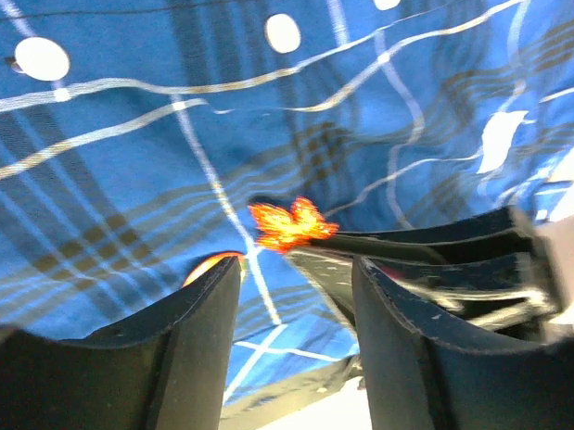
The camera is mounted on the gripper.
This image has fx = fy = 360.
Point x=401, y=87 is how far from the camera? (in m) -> 0.190 m
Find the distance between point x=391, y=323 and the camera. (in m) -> 0.081 m
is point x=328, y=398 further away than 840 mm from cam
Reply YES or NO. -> NO
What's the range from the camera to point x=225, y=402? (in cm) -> 27.3 cm
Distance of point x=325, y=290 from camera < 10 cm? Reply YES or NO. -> NO
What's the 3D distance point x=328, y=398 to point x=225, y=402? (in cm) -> 20.6 cm
